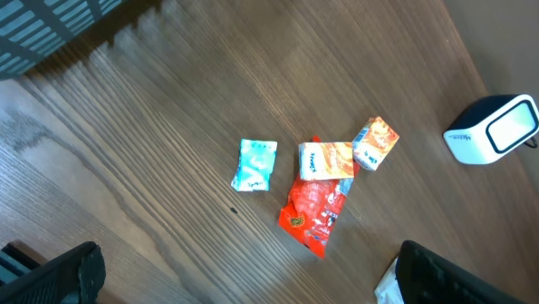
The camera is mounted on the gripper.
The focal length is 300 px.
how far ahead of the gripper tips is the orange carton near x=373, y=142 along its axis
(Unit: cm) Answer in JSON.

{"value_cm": 35.6}

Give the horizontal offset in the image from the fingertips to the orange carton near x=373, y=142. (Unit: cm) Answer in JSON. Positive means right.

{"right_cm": 19.6}

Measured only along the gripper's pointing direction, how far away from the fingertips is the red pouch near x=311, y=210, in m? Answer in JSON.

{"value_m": 0.280}

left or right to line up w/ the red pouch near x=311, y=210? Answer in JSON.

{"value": "right"}

